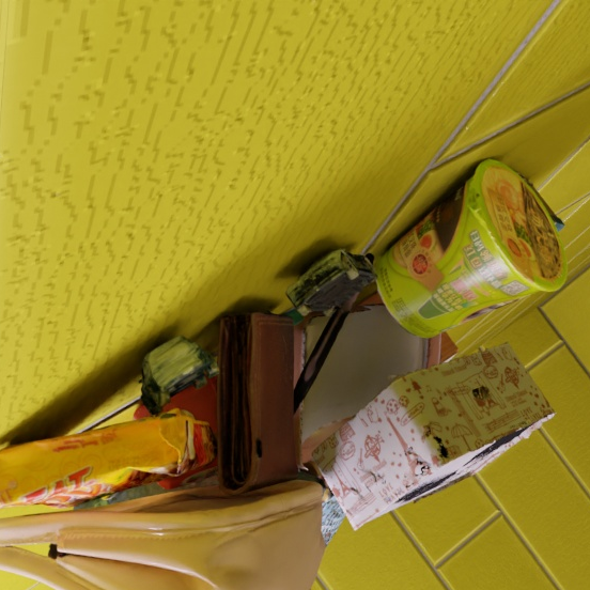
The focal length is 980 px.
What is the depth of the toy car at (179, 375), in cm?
61.0
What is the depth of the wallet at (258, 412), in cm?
68.0
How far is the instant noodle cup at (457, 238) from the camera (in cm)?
77.2
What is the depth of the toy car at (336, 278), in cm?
67.3
